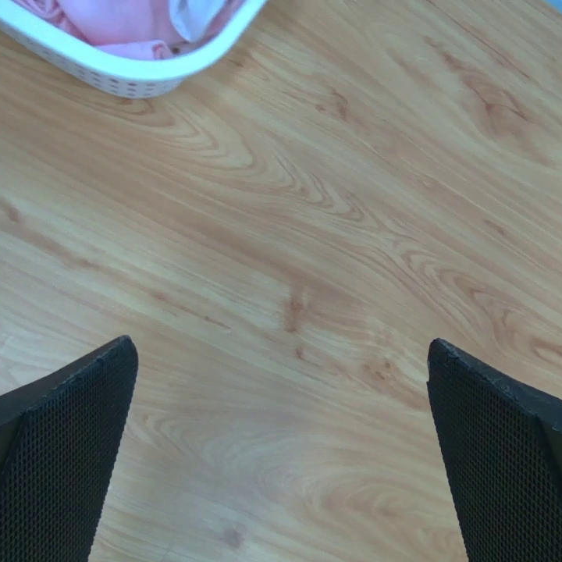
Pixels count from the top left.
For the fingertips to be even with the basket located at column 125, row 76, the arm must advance 19.1 centimeters.
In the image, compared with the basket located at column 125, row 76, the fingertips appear lower.
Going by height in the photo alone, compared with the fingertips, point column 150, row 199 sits higher.
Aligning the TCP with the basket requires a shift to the left.
